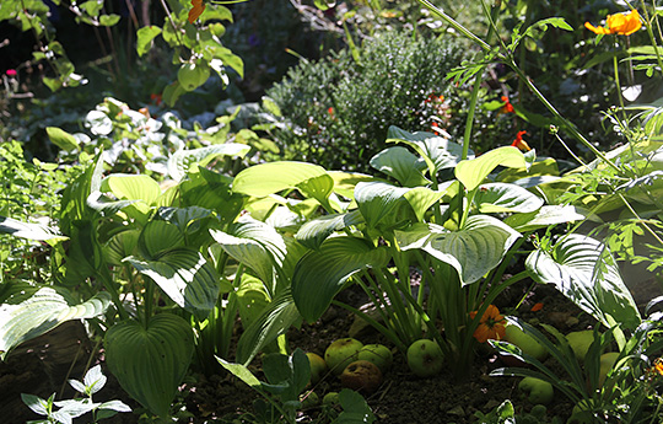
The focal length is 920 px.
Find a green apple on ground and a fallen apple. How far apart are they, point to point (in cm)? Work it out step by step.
Green apple on ground: at (524, 342), depth ≈ 146.1 cm
Fallen apple: at (341, 354), depth ≈ 153.1 cm
Gap across the image ≈ 29.2 cm
Depth gap = 153.1 - 146.1 = 7.0 cm
Total distance = √(gap across the image² + depth gap²) = √(29.2² + 7.0²) = 30.0 cm
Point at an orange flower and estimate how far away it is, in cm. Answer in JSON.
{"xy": [618, 23], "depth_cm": 135.1}
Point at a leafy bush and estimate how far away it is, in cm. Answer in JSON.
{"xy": [361, 97], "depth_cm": 207.3}
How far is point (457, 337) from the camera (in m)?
1.460
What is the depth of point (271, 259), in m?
1.423
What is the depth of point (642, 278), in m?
1.592
